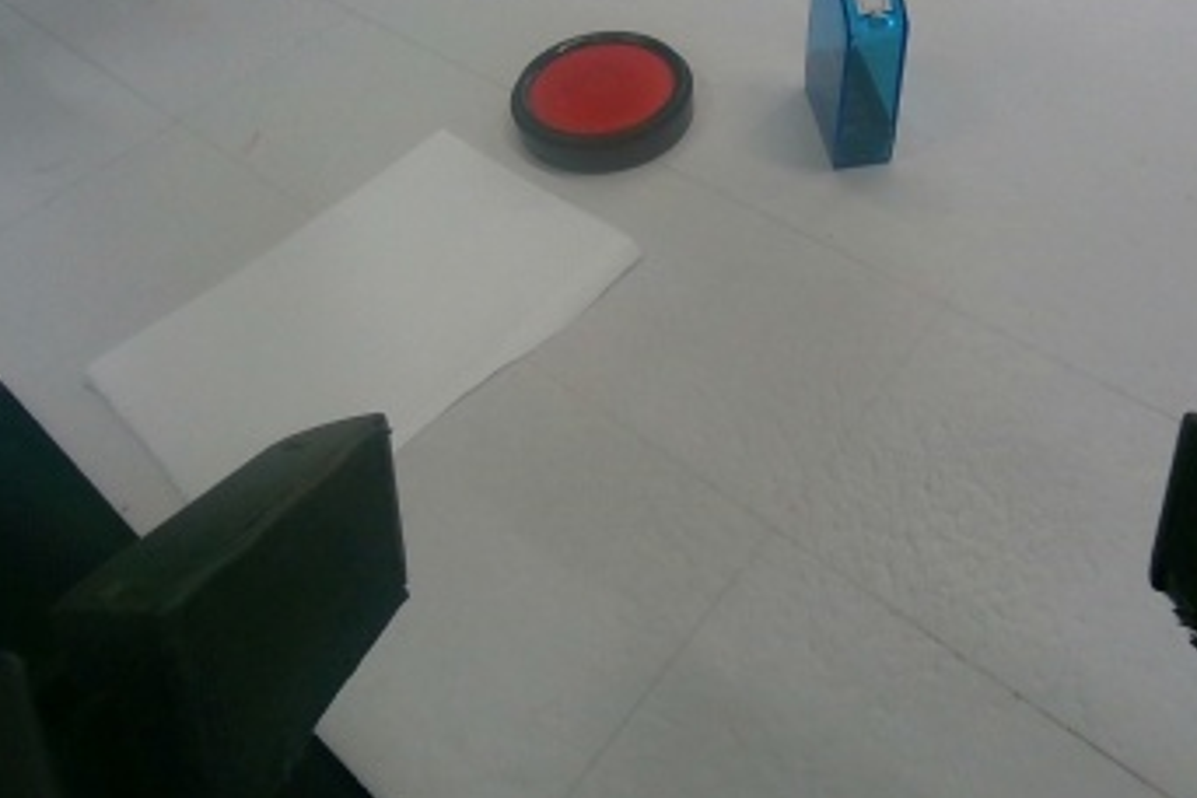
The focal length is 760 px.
**Let me know the length of the paper. Roughly is fine. Answer in a sentence.**
The physical length of the paper comes to roughly 15 cm.

**Of the two, the disc and the blue block, which is closest to the camera? Answer in a sentence.**
Of the disc and the blue block, the camera is closer to the blue block.

**From this vantage point, how far off is the paper? Roughly is fine. Answer in a sentence.**
From the lens, the paper is about 25 cm away.

**How distant is the disc at pixel (603, 96) from the blue block at pixel (855, 68)? Roughly is fine. Answer in a sentence.**
Measured in 3D, the distance from the blue block to the disc is 10 cm.

